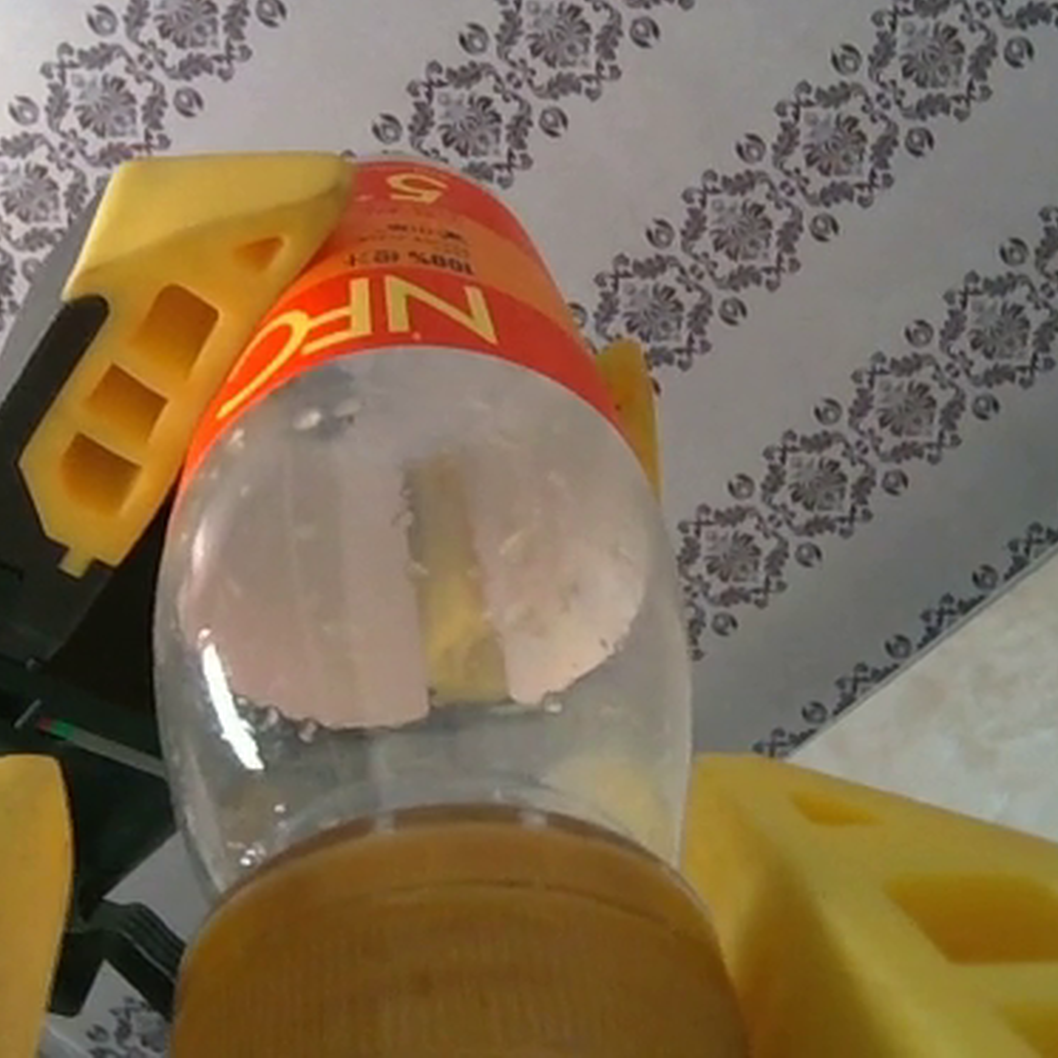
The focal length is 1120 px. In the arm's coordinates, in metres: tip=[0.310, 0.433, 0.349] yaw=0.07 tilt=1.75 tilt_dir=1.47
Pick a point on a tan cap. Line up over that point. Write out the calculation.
Tan cap: at (455, 945)
Going straight down, the gripper lands at: (377, 810)
Offset right in the picture ≈ 0.008 m
Offset up in the picture ≈ -0.027 m
Picture right, in the arm's axes = (cos(yaw), sin(yaw)) = (cos(0.07), sin(0.07)) = (0.998, 0.070)
Picture up, in the arm's axes = (-sin(yaw), cos(yaw)) = (-0.070, 0.998)
Move = offset right * picture right + offset up * picture up = 0.008 * (0.998, 0.070) + (-0.027) * (-0.070, 0.998) = (0.010, -0.026) m
Target = tip + move = (0.310, 0.433) + (0.010, -0.026) = (0.320, 0.407) m
Length of the move = sqrt(0.010^2 + (-0.026)^2) = 0.028 m
Lined up to begin with (within 0.02 m)? 0.028 >= 0.02, so no
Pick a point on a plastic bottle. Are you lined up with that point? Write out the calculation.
Plastic bottle: at (412, 548)
Going straight down, the gripper lands at: (377, 810)
Offset right in the picture ≈ 0.017 m
Offset up in the picture ≈ 0.007 m
Picture right, in the arm's axes = (cos(yaw), sin(yaw)) = (cos(0.07), sin(0.07)) = (0.998, 0.070)
Picture up, in the arm's axes = (-sin(yaw), cos(yaw)) = (-0.070, 0.998)
Move = offset right * picture right + offset up * picture up = 0.017 * (0.998, 0.070) + 0.007 * (-0.070, 0.998) = (0.016, 0.008) m
Target = tip + move = (0.310, 0.433) + (0.016, 0.008) = (0.326, 0.441) m
Length of the move = sqrt(0.016^2 + 0.008^2) = 0.018 m
Lined up (within 0.02 m)? 0.018 < 0.02, so yes
